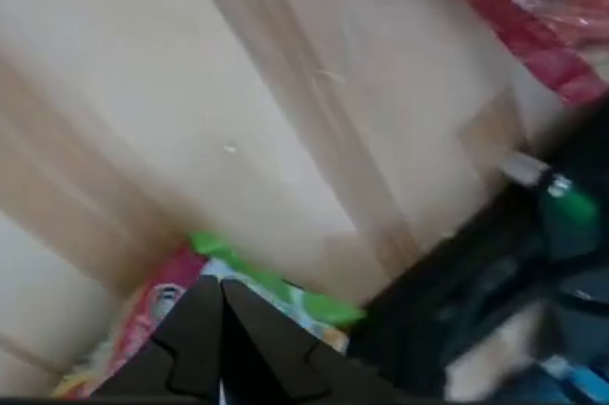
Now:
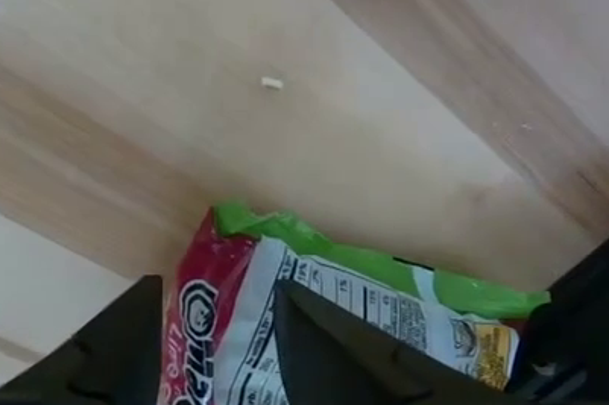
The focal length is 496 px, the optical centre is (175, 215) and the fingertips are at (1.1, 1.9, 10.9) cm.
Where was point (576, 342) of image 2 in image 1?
[376, 344]
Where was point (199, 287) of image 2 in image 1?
[171, 289]
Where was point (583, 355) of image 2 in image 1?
[379, 355]
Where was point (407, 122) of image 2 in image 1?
[303, 188]
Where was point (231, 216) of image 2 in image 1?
[200, 242]
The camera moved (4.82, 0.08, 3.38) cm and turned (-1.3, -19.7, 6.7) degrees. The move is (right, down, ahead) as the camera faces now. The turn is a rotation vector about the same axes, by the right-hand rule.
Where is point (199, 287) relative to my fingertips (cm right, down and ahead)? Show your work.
Same point in image 1: (171, 289)
Lens distortion: small
Without the rotation = (171, 289) rotated by (1.3, 19.7, -6.7) degrees = (356, 271)
Shift in x = 356 − 199 = 157 px
Pixels from centre = 356 − 175 = 181 px
Depth = (focal length × move right − pixels from centre × move ahead) / shift = (496 × 4.82 − 181 × 3.38) / 157 = (2390.72 − 611.78) / 157 = 1778.94 / 157 = 11.3 cm
Right of the camera = (x − centre x) × depth / focal length = (199 − 175) × 11.3 / 496 = 0.5 cm
Down from the camera = (y − centre y) × depth / focal length = (287 − 215) × 11.3 / 496 = 1.6 cm
Offset = (right, down, depth) − fingertips = (0.5, 1.6, 11.3) − (1.1, 1.9, 10.9) = (-0.6, -0.3, 0.4) cm
If I closed now, would that point be between the fingertips? yes
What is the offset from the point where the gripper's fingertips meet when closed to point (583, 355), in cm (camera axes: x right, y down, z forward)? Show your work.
Same point in image 1: (379, 355)
Lens distortion: small
Without the rotation = (379, 355) rotated by (1.3, 19.7, -6.7) degrees = (640, 334)
Shift in x = 640 − 583 = 57 px
Pixels from centre = 640 − 175 = 465 px
Depth = (focal length × move right − pixels from centre × move ahead) / shift = (496 × 4.82 − 465 × 3.38) / 57 = (2390.72 − 1571.7) / 57 = 819.02 / 57 = 14.4 cm
Right of the camera ≈ 12.0 cm
Down from the camera ≈ 4.1 cm
Offset = (right, down, depth) − fingertips = (12.0, 4.1, 14.4) − (1.1, 1.9, 10.9) = (10.9, 2.2, 3.5) cm
If I closed now, would that point be between the fingertips? no
